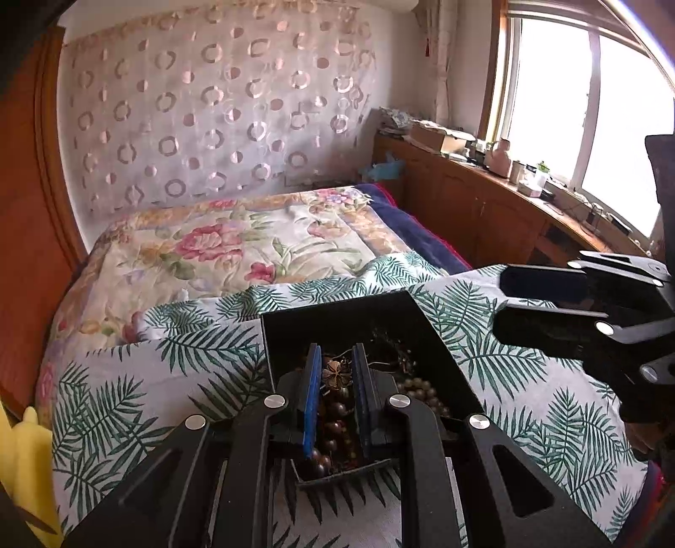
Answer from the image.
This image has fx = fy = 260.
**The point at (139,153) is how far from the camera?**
Maybe 46.8 in.

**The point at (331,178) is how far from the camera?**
Maybe 76.4 in.

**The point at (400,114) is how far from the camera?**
Maybe 65.1 in.

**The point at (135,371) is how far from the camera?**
Maybe 7.4 in.

